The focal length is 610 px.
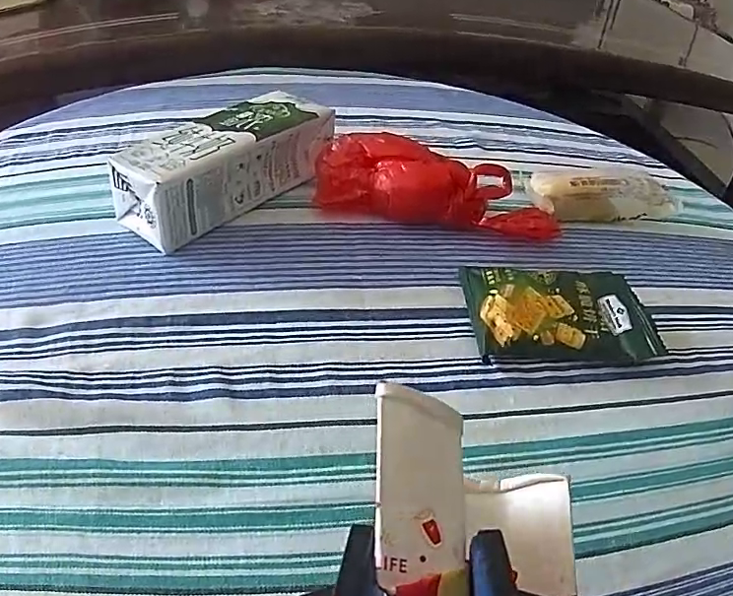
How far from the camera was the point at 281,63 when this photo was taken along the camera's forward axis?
0.470 m

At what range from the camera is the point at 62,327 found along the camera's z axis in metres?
0.233

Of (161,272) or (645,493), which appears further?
(161,272)

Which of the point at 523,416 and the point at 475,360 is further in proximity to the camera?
the point at 475,360

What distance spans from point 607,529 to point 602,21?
673 mm

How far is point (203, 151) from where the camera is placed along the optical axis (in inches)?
10.78

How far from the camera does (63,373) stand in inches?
8.44

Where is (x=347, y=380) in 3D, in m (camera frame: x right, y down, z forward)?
(-0.007, 0.031, 0.225)

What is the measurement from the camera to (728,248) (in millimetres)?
341

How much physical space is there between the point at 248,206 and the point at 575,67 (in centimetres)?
37.8

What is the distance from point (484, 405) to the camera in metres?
0.222

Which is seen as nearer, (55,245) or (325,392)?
(325,392)

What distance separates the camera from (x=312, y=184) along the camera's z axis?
33.3 cm

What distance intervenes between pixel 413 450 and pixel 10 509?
14.3cm

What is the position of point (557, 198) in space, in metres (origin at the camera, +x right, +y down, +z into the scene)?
(0.103, -0.056, 0.318)

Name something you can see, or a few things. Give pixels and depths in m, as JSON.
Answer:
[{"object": "dark curved counter", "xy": [336, 18], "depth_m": 0.500}, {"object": "wrapped bread", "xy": [602, 195], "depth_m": 0.321}, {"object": "striped tablecloth", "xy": [40, 441], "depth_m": 0.190}, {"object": "red plastic bag", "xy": [415, 185], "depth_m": 0.291}, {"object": "green snack packet", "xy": [558, 313], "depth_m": 0.246}, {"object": "milk carton", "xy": [218, 175], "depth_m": 0.277}]

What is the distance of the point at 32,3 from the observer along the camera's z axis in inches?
21.92

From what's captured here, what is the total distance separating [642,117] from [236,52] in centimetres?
76.6
